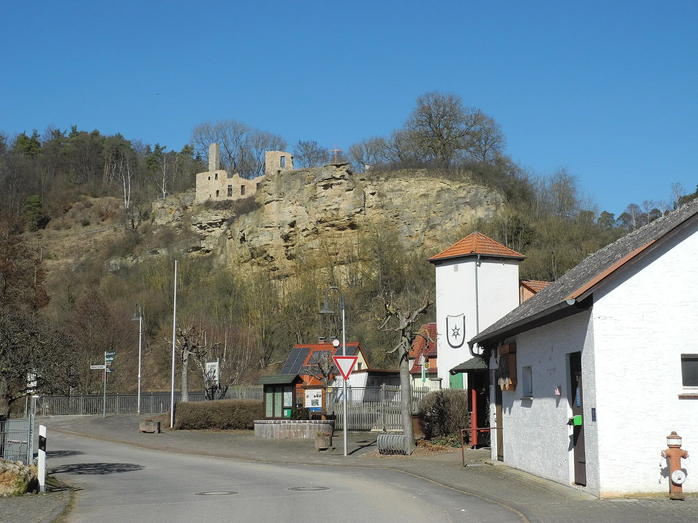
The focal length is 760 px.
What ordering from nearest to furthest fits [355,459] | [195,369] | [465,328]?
[355,459] < [465,328] < [195,369]

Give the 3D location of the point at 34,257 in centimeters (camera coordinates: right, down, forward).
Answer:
(-2776, -35, 6681)

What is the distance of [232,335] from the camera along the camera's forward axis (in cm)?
6850

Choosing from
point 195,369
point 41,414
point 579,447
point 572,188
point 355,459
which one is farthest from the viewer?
point 572,188

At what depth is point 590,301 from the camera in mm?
12383

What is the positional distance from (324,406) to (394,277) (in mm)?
40587

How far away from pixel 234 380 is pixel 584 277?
1860 inches

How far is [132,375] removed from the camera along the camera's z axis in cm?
6381

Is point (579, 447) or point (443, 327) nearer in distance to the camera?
point (579, 447)

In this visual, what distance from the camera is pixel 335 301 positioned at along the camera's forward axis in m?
74.4

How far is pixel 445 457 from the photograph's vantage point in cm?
2055

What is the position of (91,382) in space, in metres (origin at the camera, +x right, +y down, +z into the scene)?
(-18.29, 8.61, 53.81)

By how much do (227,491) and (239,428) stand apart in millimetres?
21110

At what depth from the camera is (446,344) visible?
36344 mm

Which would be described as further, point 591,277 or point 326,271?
point 326,271

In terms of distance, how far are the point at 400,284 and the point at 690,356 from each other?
2399 inches

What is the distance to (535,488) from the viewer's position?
13.9 meters

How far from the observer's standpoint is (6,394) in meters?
17.2

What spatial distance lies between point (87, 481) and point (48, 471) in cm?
234

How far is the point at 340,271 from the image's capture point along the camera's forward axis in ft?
256

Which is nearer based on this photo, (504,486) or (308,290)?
(504,486)

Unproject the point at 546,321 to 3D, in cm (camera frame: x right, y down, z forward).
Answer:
(374, 114, 1434)

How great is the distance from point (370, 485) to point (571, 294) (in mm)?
5841
